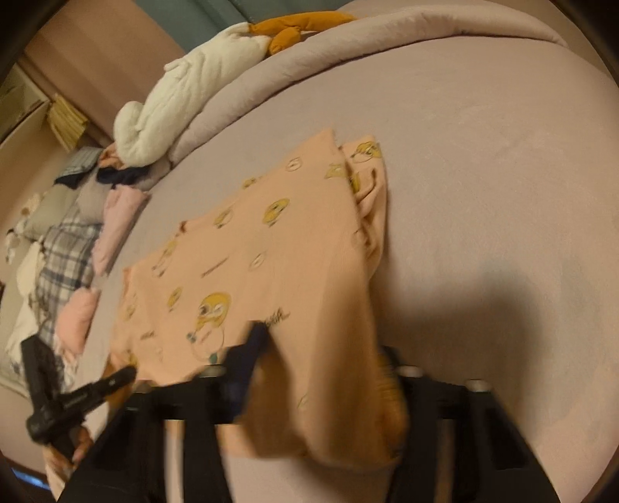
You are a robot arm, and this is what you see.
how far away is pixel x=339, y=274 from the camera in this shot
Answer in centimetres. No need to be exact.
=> 11 centimeters
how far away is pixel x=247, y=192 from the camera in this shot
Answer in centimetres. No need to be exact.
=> 21 centimeters
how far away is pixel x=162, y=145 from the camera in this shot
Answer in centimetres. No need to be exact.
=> 47 centimeters
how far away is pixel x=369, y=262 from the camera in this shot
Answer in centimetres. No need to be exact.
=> 12 centimeters
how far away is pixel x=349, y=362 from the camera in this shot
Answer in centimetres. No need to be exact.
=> 9 centimeters
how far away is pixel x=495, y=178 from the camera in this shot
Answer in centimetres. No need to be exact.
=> 11 centimeters
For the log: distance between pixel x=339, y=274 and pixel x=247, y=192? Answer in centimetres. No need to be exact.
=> 14 centimeters
